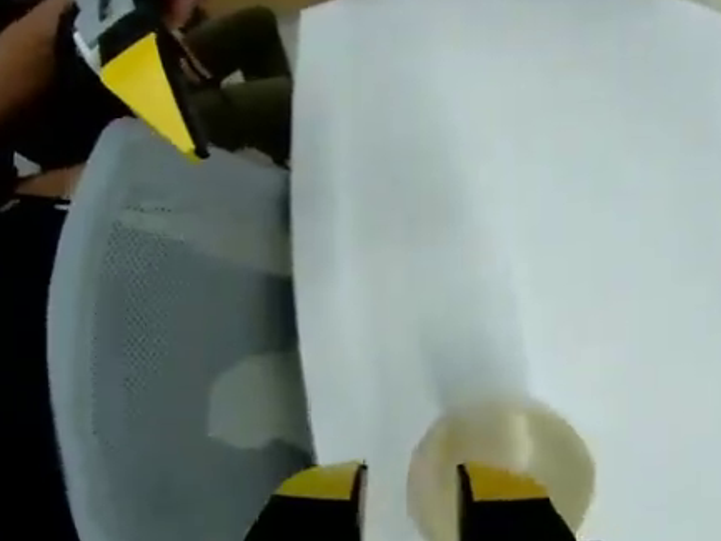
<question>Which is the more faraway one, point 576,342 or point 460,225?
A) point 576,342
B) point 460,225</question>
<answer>B)</answer>
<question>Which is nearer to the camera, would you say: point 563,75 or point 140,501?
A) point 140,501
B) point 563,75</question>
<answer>A)</answer>
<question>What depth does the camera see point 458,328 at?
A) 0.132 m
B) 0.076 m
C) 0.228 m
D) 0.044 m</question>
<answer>C)</answer>
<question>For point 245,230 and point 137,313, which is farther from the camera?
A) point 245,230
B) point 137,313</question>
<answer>A)</answer>
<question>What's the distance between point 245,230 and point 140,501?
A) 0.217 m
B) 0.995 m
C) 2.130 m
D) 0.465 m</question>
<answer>A)</answer>
